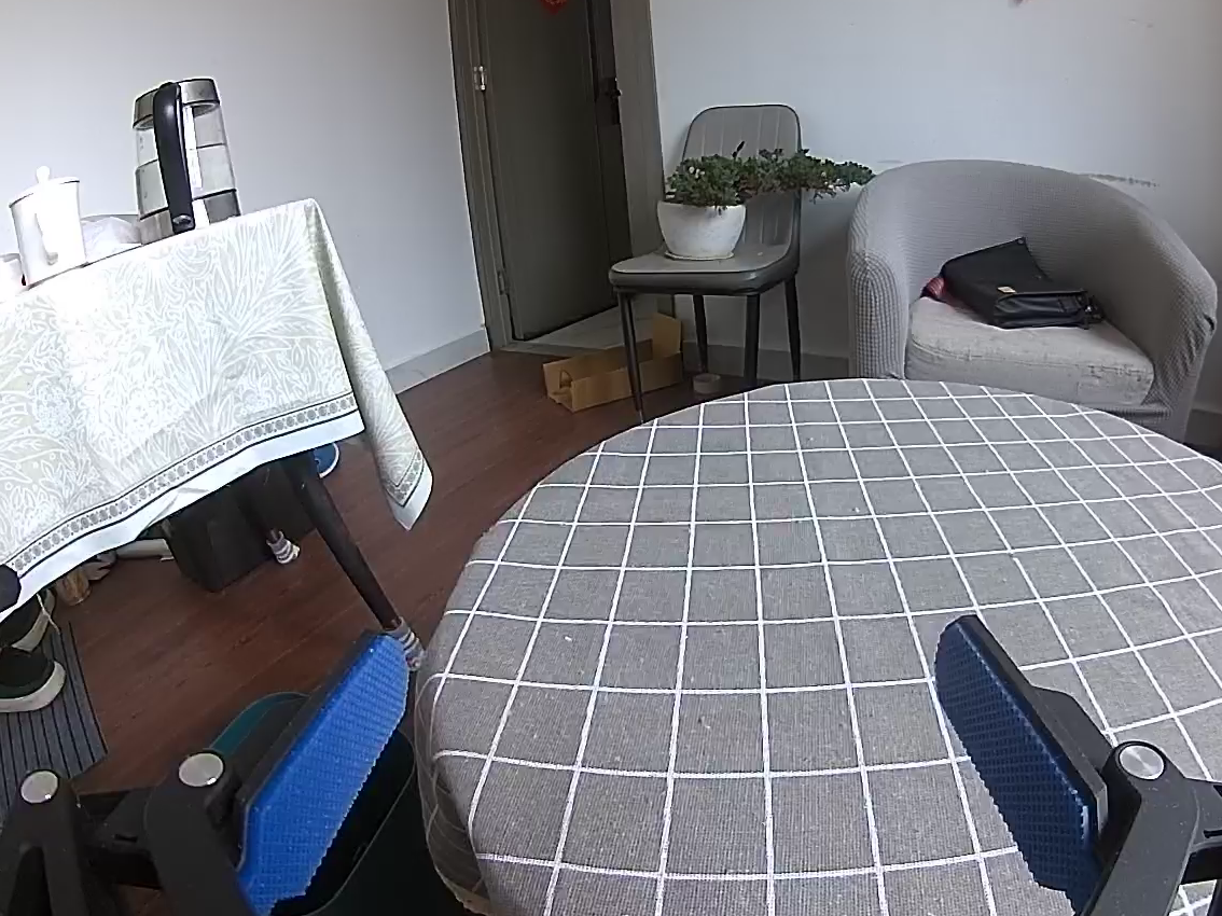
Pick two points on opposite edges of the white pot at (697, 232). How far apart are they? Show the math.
Actual size ≈ 19.8 cm
Edges: (661, 229), (740, 233)
Apparent size = √((740 - 661)² + (233 - 229)²) = 79 px
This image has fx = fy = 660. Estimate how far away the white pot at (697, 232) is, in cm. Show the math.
Distance = focal length · actual size / apparent size = 660 · 19.8 / 79 = 165.4 cm
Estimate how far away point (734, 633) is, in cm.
27.0
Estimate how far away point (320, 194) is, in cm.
183.7
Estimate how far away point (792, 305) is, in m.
1.771
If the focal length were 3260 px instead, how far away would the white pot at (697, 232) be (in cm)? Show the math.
Distance = focal length · actual size / apparent size = 3260 · 19.8 / 79 = 817.1 cm
